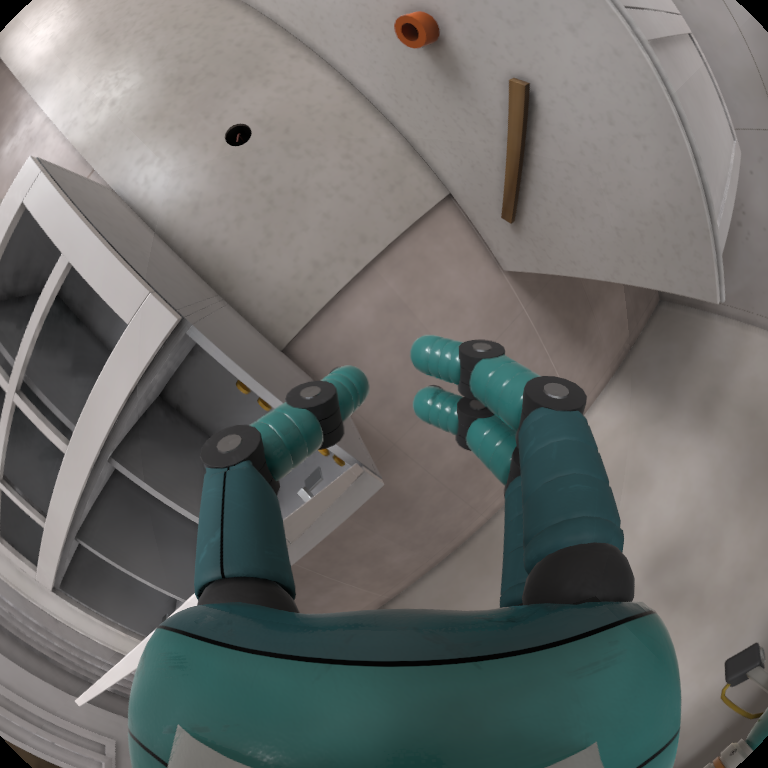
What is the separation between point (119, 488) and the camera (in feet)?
2.07

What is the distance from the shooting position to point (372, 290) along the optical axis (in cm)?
76.6

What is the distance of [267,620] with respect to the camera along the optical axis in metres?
0.03

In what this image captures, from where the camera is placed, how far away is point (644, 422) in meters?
0.98

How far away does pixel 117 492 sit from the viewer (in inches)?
24.25

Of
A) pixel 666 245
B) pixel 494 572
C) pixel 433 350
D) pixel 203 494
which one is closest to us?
pixel 203 494

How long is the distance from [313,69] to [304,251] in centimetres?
51.8

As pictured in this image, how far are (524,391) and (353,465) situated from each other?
1.480 feet

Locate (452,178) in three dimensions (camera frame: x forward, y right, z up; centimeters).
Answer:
(65.8, 17.2, 51.5)

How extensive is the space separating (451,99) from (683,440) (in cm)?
133.0

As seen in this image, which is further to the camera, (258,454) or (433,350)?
(433,350)

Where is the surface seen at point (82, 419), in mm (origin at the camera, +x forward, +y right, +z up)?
(332, -478, -56)

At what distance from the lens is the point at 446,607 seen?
1.07 metres

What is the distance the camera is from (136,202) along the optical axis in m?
0.49

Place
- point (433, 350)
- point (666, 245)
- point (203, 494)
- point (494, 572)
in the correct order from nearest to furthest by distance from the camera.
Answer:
point (203, 494) < point (433, 350) < point (666, 245) < point (494, 572)

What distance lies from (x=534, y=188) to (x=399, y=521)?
3.572 feet

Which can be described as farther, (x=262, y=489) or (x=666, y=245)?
(x=666, y=245)

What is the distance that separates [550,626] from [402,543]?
1250 millimetres

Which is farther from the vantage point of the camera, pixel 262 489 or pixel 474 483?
pixel 474 483

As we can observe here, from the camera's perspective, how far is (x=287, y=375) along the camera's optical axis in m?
0.61

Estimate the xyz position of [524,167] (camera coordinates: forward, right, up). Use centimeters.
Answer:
(45.8, 26.8, 41.3)

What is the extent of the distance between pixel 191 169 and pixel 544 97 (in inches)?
28.63

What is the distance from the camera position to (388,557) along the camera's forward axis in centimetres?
113.0
